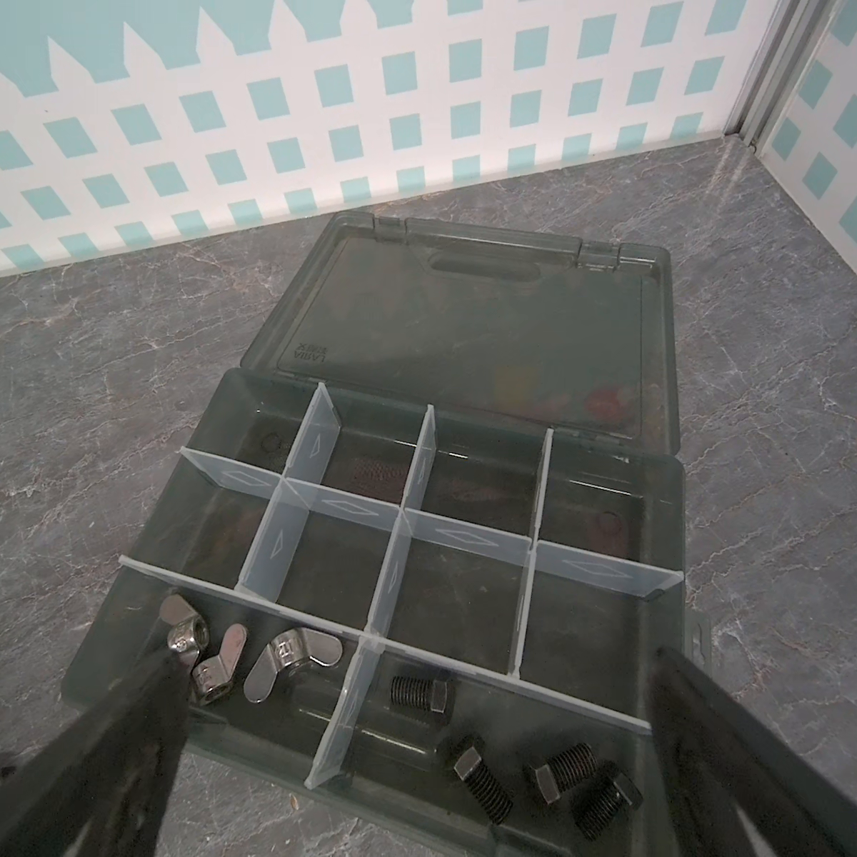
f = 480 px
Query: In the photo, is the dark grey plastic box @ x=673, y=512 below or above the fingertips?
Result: above
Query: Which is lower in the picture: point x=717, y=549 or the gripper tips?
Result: the gripper tips
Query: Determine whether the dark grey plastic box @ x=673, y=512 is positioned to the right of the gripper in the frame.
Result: yes
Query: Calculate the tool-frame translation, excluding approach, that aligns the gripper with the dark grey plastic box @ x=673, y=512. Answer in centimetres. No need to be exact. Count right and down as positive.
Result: (14, 8)
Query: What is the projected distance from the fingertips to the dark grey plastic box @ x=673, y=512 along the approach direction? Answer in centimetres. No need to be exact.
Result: 16
